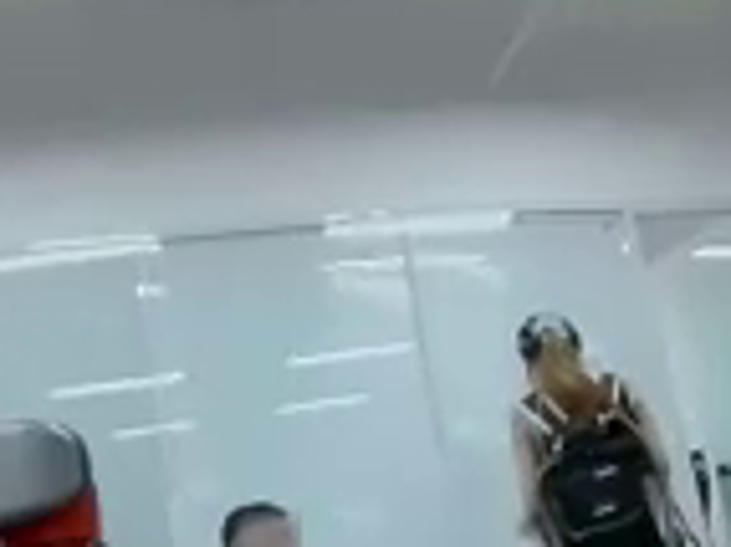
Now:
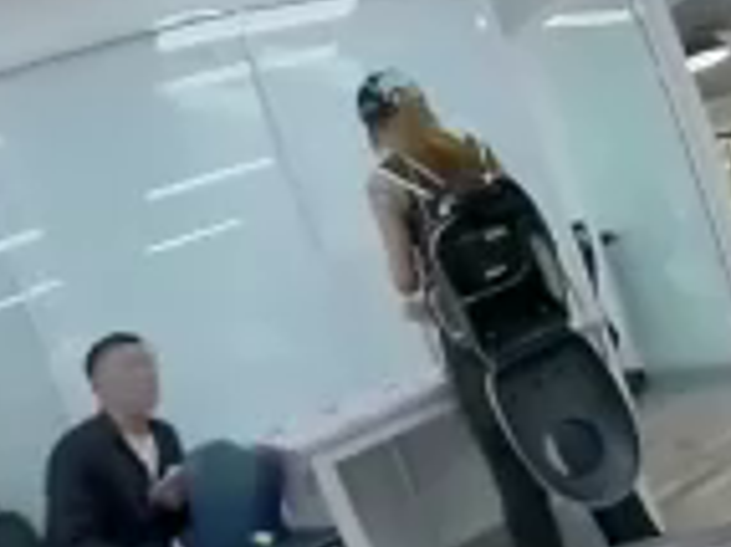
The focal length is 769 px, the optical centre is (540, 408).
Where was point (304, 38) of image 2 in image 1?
[458, 244]
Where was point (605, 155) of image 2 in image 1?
[730, 388]
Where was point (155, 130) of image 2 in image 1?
[308, 303]
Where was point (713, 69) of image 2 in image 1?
out of view
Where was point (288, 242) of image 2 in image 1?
[416, 438]
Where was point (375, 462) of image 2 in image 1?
out of view
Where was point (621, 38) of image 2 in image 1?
out of view
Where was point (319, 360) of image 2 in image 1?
out of view
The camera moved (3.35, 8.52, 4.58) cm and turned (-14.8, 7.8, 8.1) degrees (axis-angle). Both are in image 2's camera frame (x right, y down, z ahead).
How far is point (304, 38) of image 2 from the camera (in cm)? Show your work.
Same point in image 1: (458, 244)
Lens distortion: too large to triangulate
Depth by eye ~ 290.4 cm
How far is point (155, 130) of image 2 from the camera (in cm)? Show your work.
Same point in image 1: (308, 303)
Lens distortion: too large to triangulate
Depth by eye ~ 265.2 cm
